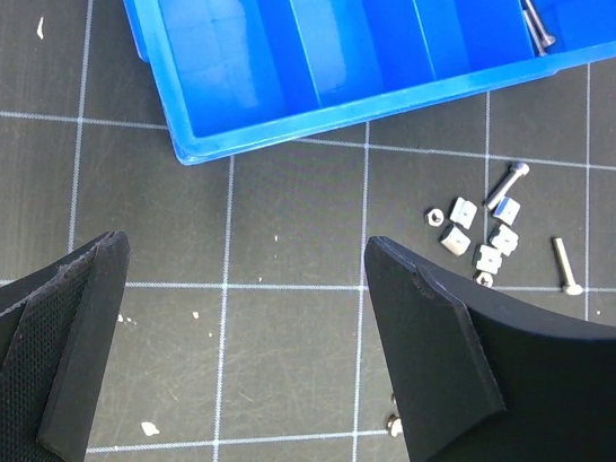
Which way must you shift to be aligned with the bright blue rectangular plastic tray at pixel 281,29: left or right?
[A] left
[B] right
-> B
Which way must you shift to be aligned with the slender silver screw at pixel 519,168: left or right?
[A] right
[B] left
-> A
If we only count the gripper's forward direction, how far is the bright blue rectangular plastic tray from the fingertips?
[A] 84.5 cm
[B] 18.9 cm
[C] 40.0 cm
-> B
how far forward along the gripper's pointing direction is the slender silver screw at pixel 519,168 relative to the finger tips
[A] 94.8 cm
[B] 52.8 cm
[C] 29.4 cm
[D] 16.4 cm
-> D
